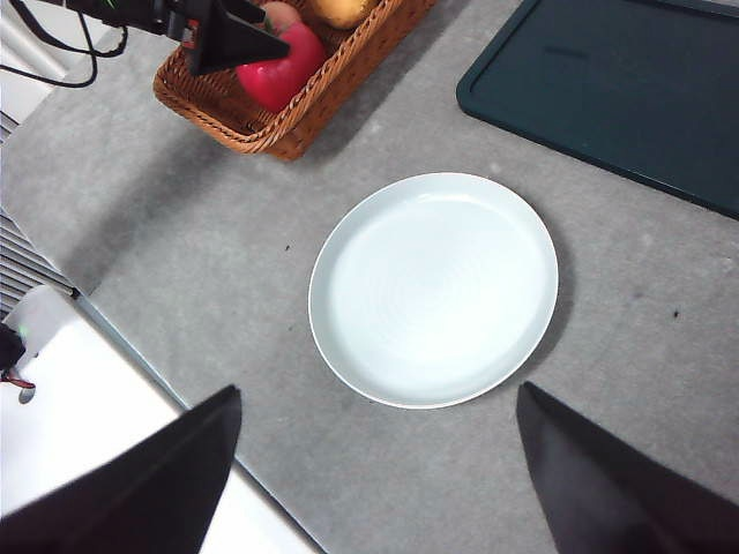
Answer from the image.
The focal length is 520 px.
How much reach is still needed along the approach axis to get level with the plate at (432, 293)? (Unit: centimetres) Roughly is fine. About 25 centimetres.
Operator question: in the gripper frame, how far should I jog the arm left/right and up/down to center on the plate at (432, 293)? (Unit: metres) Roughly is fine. Right: 0.04 metres and down: 0.08 metres.
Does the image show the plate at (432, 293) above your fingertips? Yes.
